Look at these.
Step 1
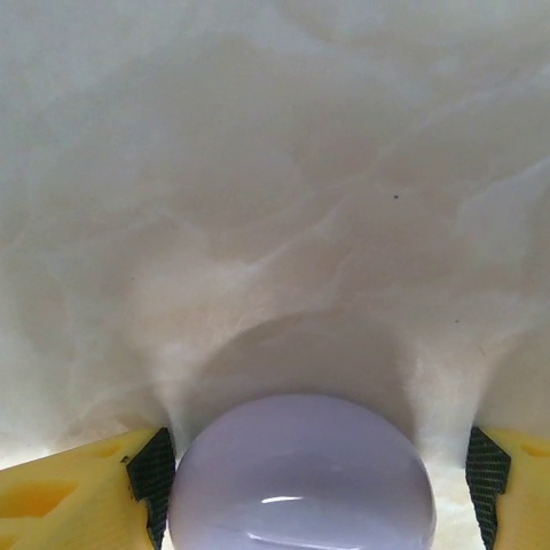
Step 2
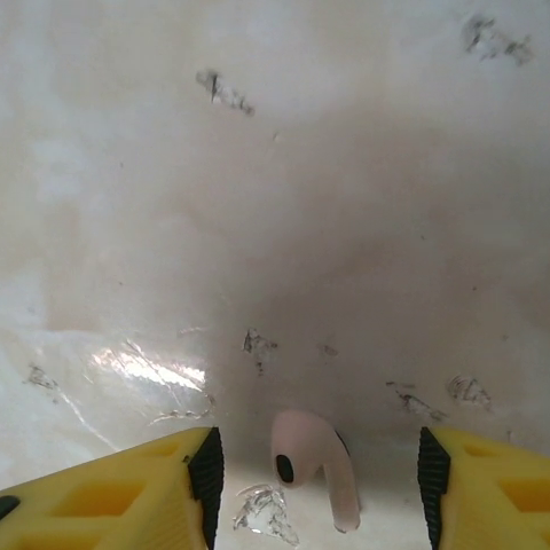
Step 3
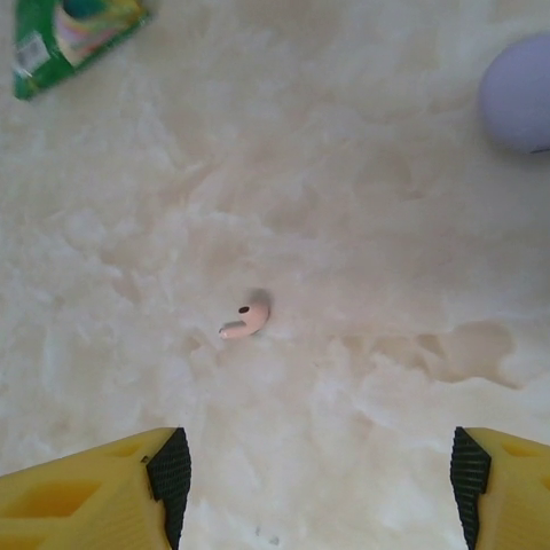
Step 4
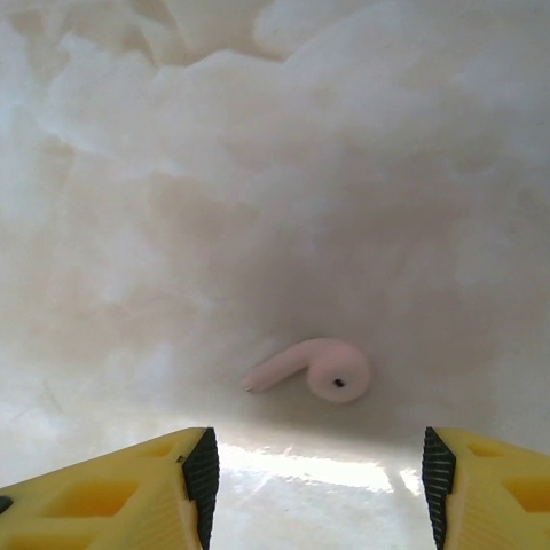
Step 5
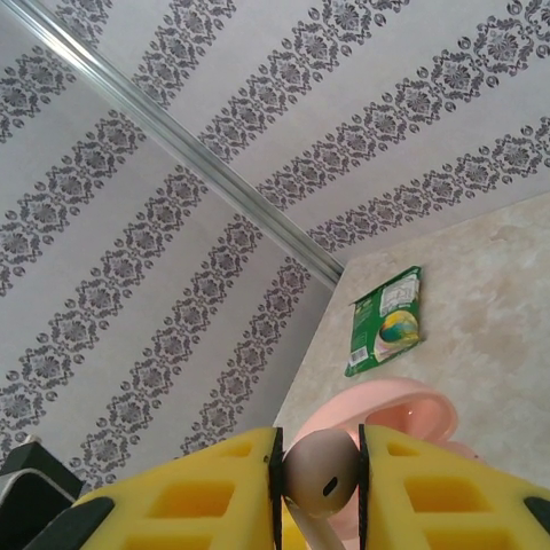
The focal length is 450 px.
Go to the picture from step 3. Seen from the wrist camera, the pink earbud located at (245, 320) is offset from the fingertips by 3.8 cm to the left.
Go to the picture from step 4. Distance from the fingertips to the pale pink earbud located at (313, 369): 3.0 cm.
